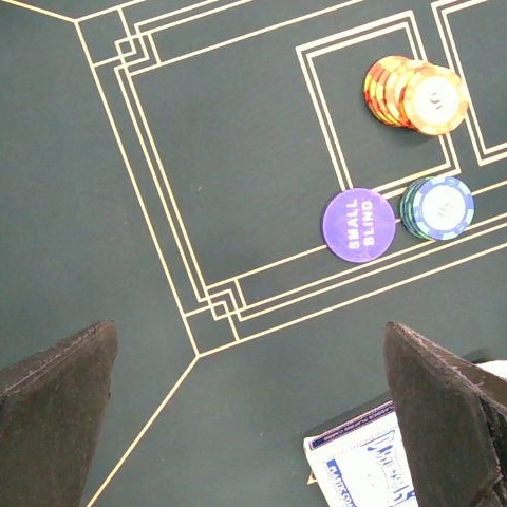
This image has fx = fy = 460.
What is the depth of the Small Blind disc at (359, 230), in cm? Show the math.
Real size ≈ 4.7 cm
Opposite edges: (359, 188), (359, 263)
Size in pixels = 263 − 188 = 75 px
Depth = focal length × real size / size in pixels = 460 × 4.7 / 75 = 28.8 cm
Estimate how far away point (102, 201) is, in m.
0.279
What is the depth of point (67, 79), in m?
0.272
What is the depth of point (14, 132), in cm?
27.2
